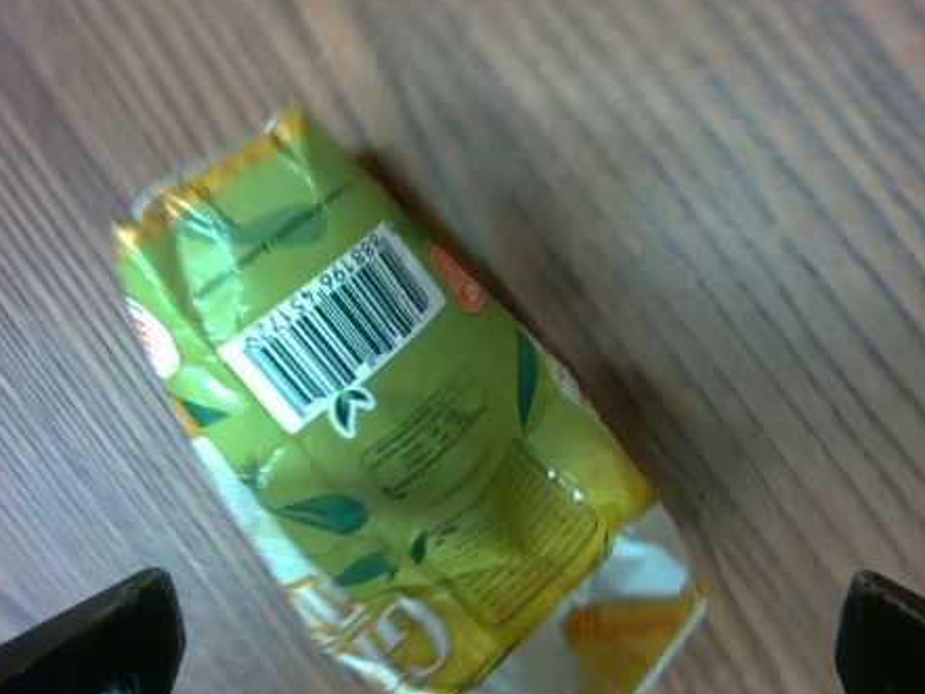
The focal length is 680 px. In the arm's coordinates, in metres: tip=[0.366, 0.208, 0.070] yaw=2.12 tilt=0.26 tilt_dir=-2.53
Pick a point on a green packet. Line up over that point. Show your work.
Green packet: at (435, 491)
Where the gripper would land: (508, 517)
Gap right in the picture ≈ -0.014 m
Gap up in the picture ≈ 0.005 m
Picture right, in the arm's axes = (cos(yaw), sin(yaw)) = (cos(2.12), sin(2.12)) = (-0.522, 0.853)
Picture up, in the arm's axes = (-sin(yaw), cos(yaw)) = (-0.853, -0.522)
Move = gap right · picture right + gap up · picture up = -0.014 · (-0.522, 0.853) + 0.005 · (-0.853, -0.522) = (0.003, -0.015) m
Goal = tip + move = (0.366, 0.208) + (0.003, -0.015) = (0.369, 0.193) m
Length of the move = √(0.003² + (-0.015)²) = 0.015 m
Already lined up (within 0.02 m)? 0.015 < 0.02, so yes
